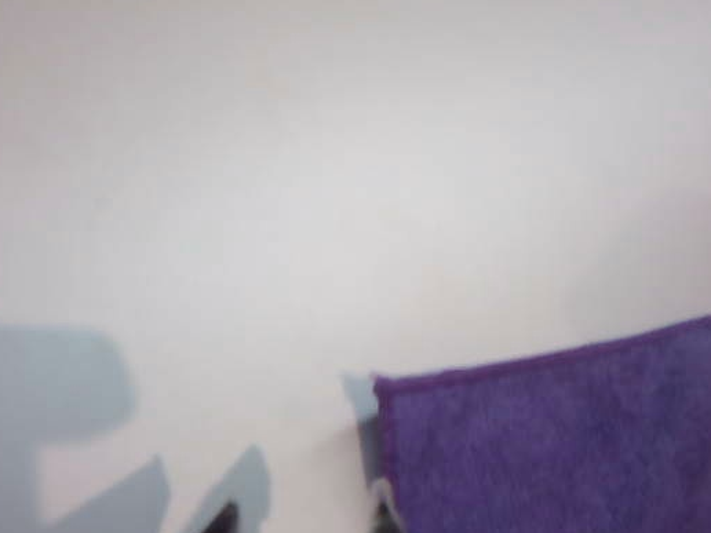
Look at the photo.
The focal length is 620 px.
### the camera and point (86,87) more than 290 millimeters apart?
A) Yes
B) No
B

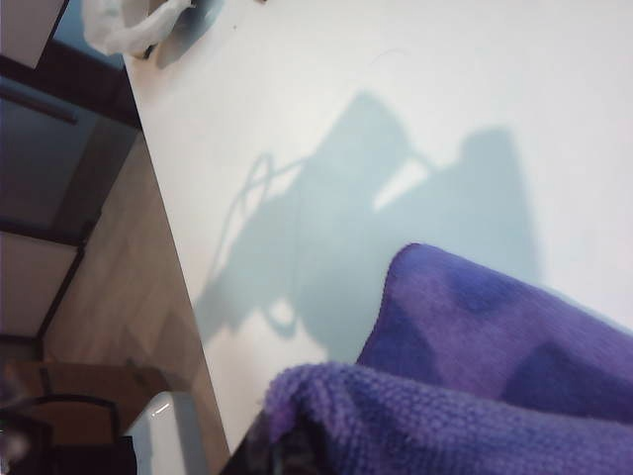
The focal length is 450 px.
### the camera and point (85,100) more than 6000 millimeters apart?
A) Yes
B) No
B

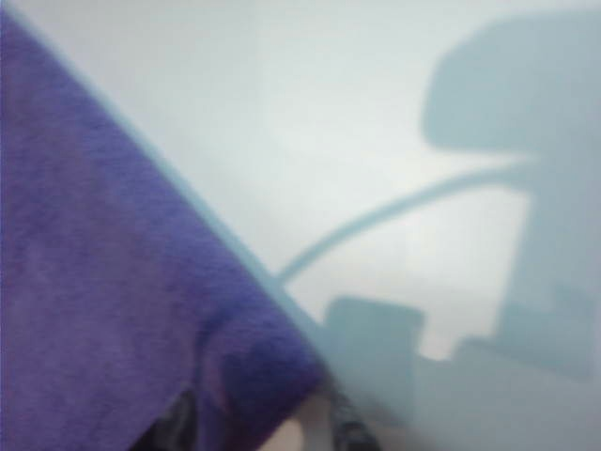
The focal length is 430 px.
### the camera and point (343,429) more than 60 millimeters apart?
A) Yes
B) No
A

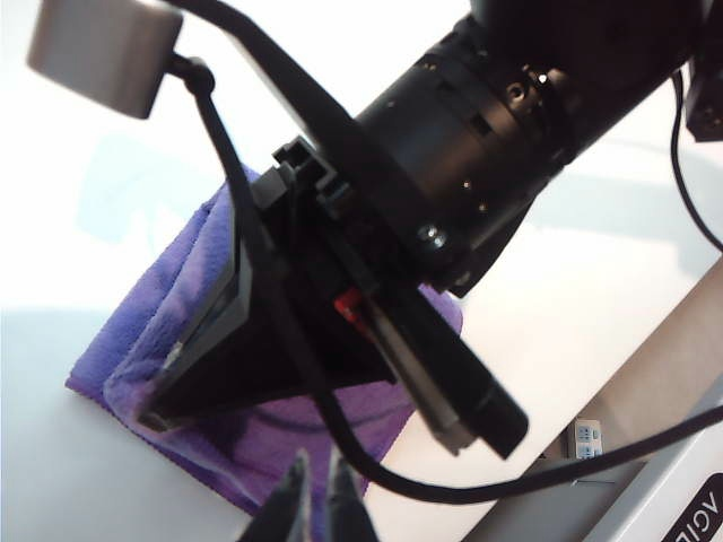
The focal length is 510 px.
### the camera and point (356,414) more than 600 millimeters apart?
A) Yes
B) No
B

